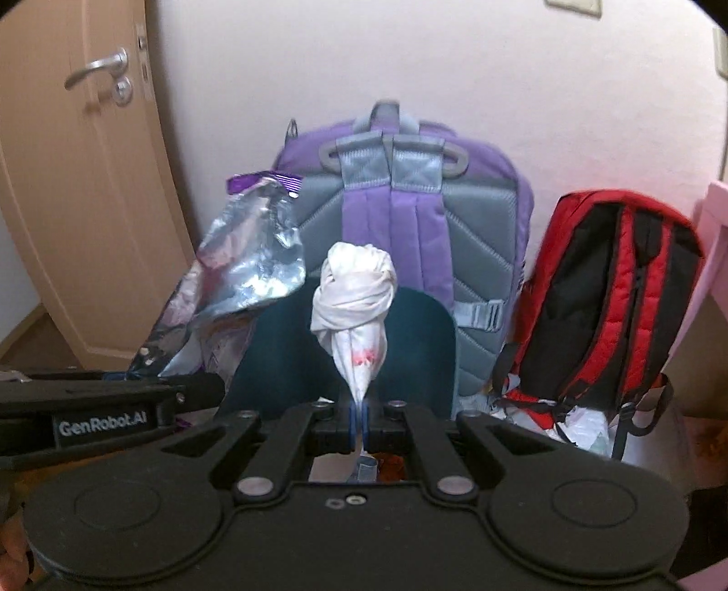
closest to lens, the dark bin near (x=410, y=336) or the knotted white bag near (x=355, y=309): knotted white bag
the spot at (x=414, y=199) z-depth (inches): 12
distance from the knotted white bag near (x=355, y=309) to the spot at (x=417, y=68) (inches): 17
